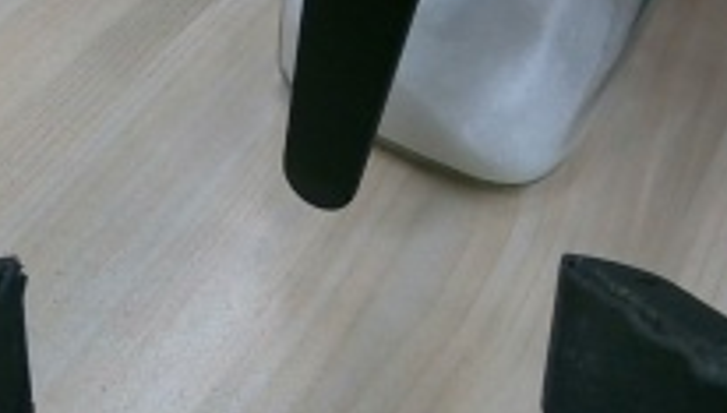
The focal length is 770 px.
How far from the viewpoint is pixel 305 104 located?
131 millimetres

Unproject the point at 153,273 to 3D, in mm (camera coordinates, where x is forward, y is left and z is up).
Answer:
(155, 44, -14)

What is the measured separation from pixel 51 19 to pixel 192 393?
0.117 metres

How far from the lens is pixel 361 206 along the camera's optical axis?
6.87 inches

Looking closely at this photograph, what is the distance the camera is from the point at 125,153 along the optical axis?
174 millimetres

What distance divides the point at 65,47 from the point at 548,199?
0.413 feet

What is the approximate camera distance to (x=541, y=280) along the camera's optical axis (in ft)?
0.554

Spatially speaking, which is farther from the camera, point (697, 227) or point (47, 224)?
point (697, 227)

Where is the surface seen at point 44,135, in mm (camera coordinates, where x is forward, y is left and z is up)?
(174, 76, 17)

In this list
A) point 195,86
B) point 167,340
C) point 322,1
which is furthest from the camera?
point 195,86

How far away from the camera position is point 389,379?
0.489 ft

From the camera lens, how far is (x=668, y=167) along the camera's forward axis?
0.637ft

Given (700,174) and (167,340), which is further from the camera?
(700,174)

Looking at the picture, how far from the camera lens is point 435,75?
6.29 inches

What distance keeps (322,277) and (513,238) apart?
0.143 feet

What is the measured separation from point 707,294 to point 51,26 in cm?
17.0

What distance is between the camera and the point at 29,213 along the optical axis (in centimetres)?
16.0
